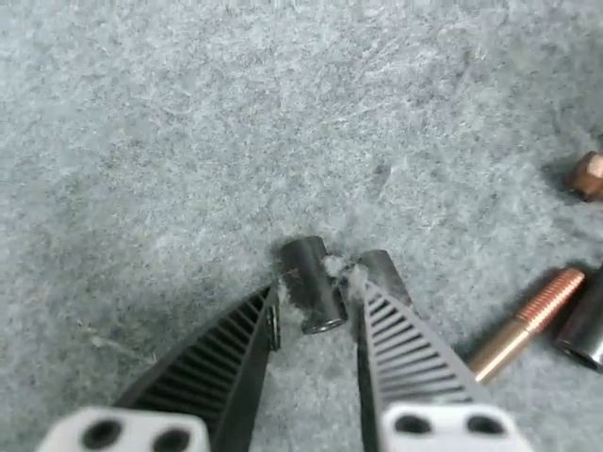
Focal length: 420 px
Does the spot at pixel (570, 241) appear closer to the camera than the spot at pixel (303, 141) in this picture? yes
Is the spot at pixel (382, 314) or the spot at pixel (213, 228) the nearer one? spot at pixel (382, 314)
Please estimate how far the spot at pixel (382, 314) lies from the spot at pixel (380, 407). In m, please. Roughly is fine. 0.03
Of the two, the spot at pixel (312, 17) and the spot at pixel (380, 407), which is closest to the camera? spot at pixel (380, 407)
